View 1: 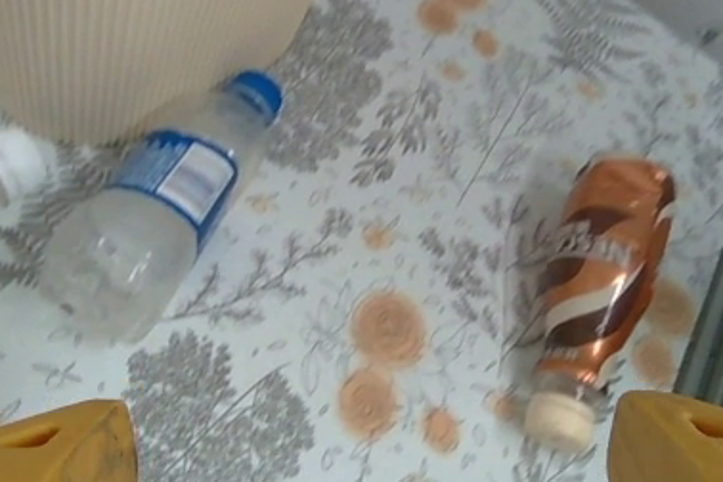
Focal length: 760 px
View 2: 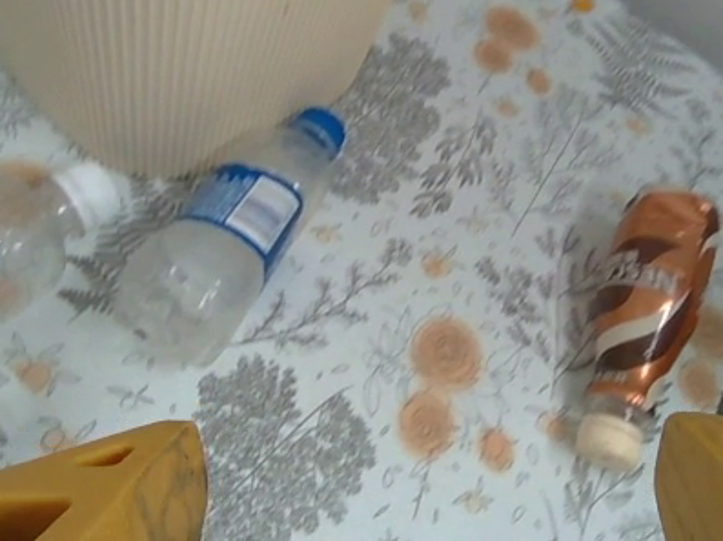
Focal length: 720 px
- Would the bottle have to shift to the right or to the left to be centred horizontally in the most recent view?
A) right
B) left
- A)
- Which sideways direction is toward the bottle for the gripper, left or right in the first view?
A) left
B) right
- A)
